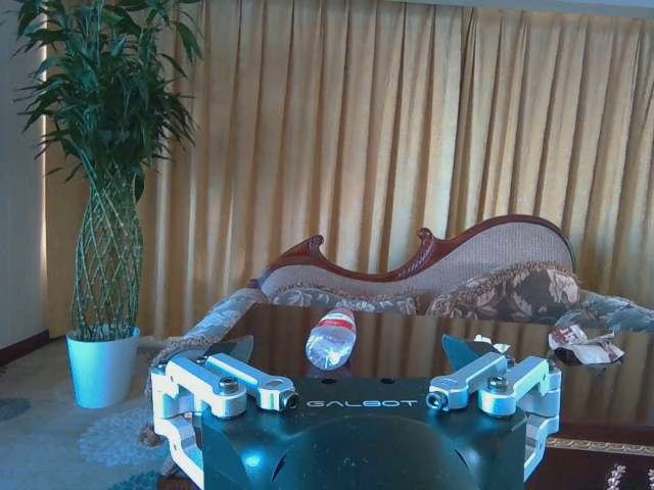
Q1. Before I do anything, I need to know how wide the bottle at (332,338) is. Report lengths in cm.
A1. I'd say 6.9 cm.

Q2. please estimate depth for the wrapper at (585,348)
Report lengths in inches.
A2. That's 28.9 in.

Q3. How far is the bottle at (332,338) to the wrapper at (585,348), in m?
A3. 0.486 m or so.

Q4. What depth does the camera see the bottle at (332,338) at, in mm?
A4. The bottle at (332,338) sits about 598 mm away.

